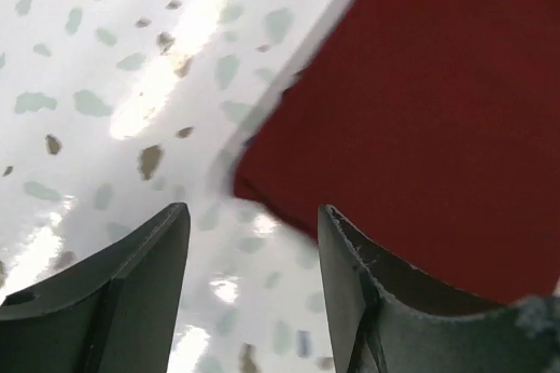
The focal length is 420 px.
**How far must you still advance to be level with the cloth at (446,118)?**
4.3 in.

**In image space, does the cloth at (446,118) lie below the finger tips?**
No.

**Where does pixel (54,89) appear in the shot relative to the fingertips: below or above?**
Above.

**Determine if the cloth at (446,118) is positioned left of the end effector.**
No.

